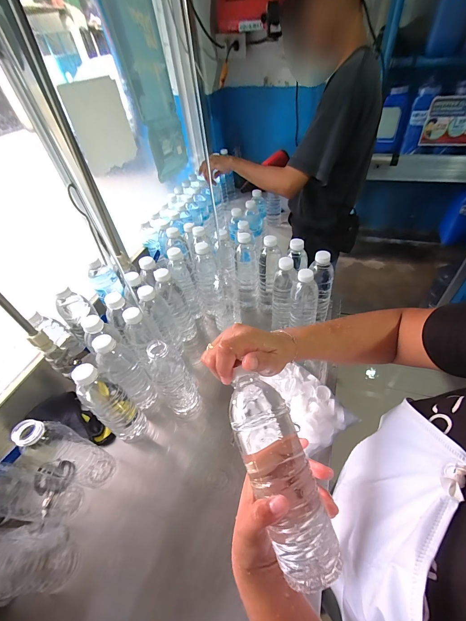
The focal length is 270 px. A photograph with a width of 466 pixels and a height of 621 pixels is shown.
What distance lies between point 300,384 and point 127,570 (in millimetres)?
413

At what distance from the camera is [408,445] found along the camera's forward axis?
9.12 inches

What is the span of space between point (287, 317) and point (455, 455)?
0.50 m

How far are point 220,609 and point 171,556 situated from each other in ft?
0.34

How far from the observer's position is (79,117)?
741 millimetres

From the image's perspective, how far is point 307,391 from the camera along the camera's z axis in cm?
48.9

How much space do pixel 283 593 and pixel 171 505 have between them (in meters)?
0.27

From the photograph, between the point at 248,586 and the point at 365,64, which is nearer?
the point at 248,586

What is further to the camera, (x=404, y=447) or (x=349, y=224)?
(x=349, y=224)

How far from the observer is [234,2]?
1056 mm

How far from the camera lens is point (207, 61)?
3.791ft

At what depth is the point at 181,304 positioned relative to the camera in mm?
640

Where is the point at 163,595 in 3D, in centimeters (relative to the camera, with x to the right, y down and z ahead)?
(-10.4, 43.2, 35.1)

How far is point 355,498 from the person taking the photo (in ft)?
0.91

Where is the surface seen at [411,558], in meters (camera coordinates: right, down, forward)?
(0.123, 0.172, 0.147)

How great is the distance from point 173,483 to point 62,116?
0.74 m

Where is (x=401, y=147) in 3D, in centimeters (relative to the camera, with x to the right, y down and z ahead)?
(122.2, -112.6, 197.1)

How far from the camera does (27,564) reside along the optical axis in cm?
36.8

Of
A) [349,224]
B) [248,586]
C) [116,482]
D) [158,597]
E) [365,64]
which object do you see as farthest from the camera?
[349,224]

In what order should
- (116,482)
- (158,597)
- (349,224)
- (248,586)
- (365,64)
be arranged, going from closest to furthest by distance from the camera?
(248,586), (158,597), (116,482), (365,64), (349,224)

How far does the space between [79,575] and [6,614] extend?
98 millimetres

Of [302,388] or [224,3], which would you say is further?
[224,3]

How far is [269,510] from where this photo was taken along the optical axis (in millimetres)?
199
